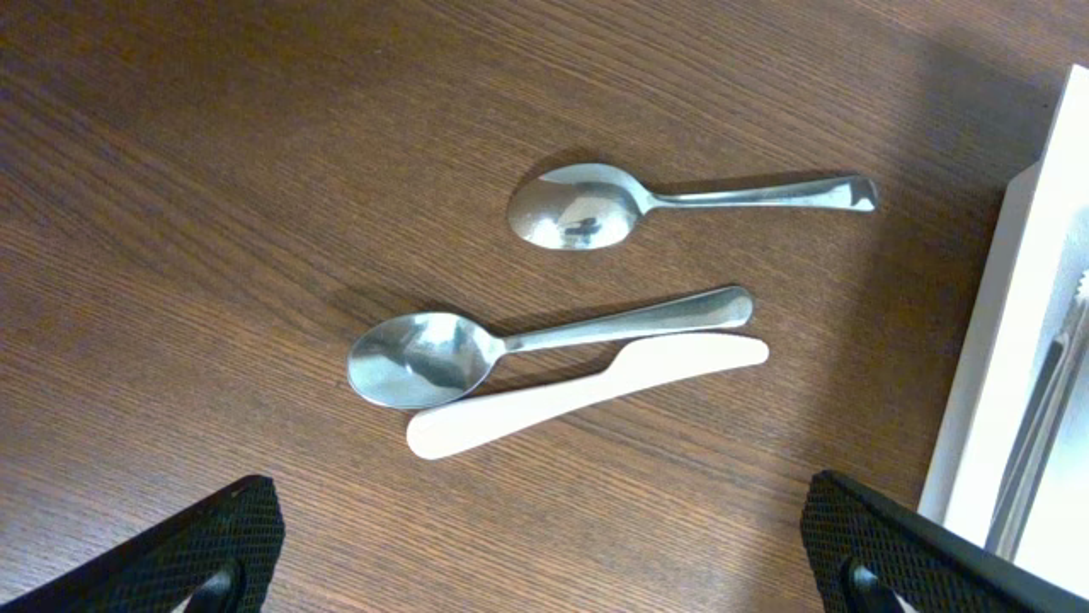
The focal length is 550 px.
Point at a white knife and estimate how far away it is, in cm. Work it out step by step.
Pixel: (451, 428)
Opposite edges: (407, 438), (748, 337)
Size in the image = sqrt((748 - 407)^2 + (438 - 337)^2) = 356 px
Physical size: about 16.9 cm
Distance = focal length * physical size / size in the image = 550 * 16.9 / 356 = 26.1 cm
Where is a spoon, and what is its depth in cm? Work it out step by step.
Pixel: (581, 206)
Opposite edges: (509, 206), (873, 206)
Size in the image = 873 - 509 = 364 px
Physical size: about 19.0 cm
Distance = focal length * physical size / size in the image = 550 * 19.0 / 364 = 28.7 cm
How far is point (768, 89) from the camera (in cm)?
29.2
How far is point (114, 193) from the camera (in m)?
0.255
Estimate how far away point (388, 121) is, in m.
0.271
